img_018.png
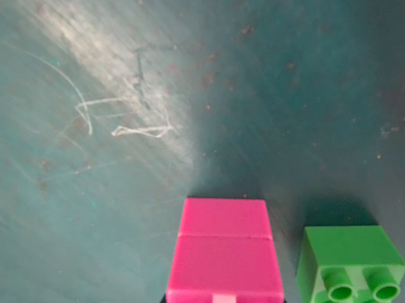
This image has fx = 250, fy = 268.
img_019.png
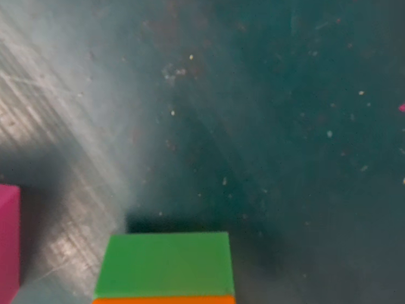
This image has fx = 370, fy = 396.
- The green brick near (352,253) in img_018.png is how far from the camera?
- ~93 millimeters
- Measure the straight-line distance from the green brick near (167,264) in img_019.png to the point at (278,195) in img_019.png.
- ~39 millimeters
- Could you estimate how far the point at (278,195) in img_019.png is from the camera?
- ~109 millimeters
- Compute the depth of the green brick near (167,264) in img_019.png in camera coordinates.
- ~89 millimeters
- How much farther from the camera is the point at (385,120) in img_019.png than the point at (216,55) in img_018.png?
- 27 millimeters
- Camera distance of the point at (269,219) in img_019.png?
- ~111 millimeters
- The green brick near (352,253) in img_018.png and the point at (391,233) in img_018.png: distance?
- ~29 millimeters
